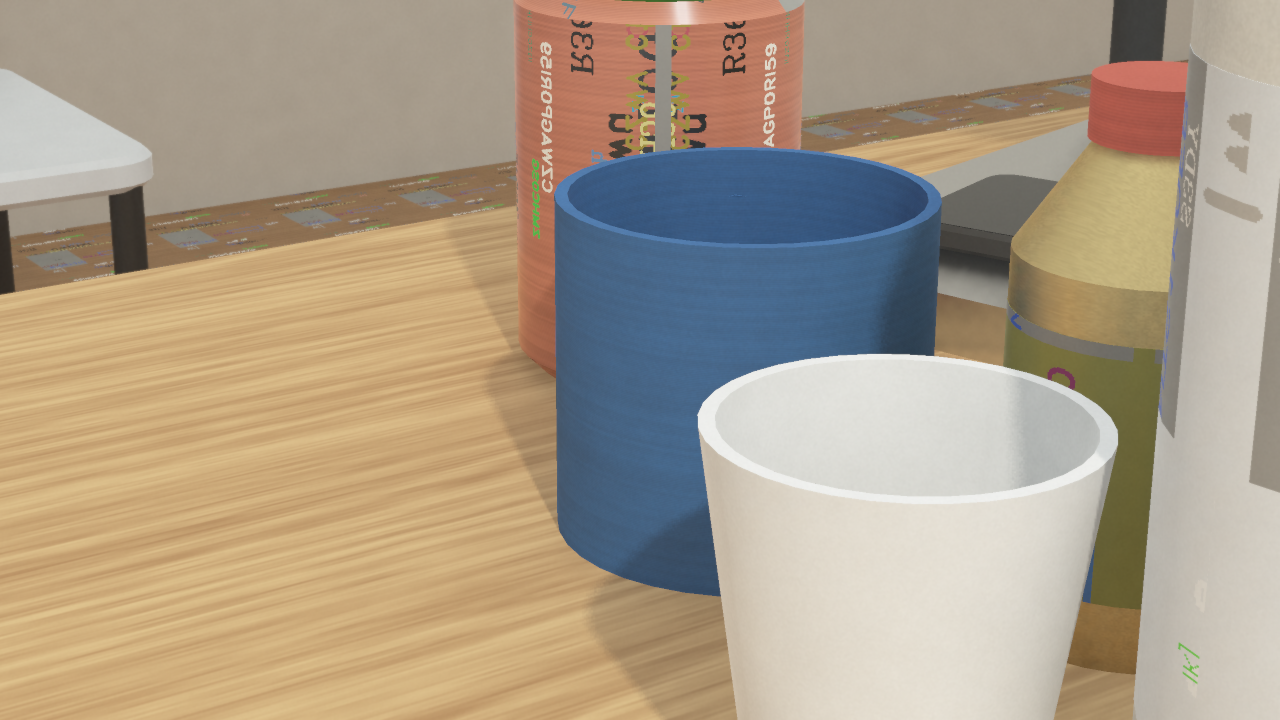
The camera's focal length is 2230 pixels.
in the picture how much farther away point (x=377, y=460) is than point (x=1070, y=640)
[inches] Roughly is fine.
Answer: 8 inches
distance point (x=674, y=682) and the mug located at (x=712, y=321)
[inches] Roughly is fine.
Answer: 3 inches
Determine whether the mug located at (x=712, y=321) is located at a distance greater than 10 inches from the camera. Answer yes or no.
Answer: yes
